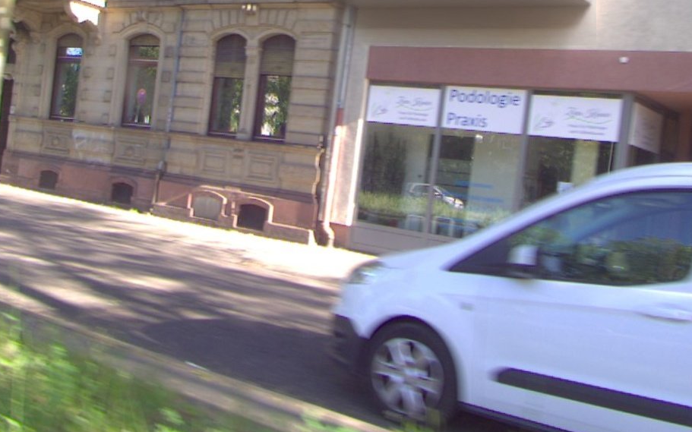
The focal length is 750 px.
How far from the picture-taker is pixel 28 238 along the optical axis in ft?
34.4

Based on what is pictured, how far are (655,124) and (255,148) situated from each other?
726cm

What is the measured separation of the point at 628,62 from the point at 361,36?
4641 millimetres

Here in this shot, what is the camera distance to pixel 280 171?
47.4 feet

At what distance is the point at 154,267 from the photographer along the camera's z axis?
9.27m

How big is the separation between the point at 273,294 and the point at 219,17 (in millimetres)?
8327

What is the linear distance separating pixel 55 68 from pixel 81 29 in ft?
4.76

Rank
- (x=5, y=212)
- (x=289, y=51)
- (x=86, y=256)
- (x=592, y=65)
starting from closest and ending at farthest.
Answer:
(x=86, y=256)
(x=592, y=65)
(x=5, y=212)
(x=289, y=51)

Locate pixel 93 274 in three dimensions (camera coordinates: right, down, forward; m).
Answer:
(-2.77, 0.61, 8.11)

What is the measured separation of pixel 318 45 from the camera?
14157mm

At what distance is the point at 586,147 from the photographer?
12.1 meters

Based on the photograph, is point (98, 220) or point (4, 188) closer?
point (98, 220)

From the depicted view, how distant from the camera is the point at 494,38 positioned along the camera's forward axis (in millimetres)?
12505

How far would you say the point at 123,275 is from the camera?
8.44 metres

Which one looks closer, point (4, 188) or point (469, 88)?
point (469, 88)

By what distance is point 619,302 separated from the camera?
12.6 feet

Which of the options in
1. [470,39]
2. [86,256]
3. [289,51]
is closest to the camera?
[86,256]

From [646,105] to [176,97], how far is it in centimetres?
927

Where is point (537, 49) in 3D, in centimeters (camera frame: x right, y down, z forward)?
(307, -260, 1218)

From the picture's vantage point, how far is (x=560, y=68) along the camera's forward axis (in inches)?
472

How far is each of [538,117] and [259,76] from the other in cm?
576

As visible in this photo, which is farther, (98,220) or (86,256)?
(98,220)

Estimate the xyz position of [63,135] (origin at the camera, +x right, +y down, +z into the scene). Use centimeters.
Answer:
(-693, -189, 1793)
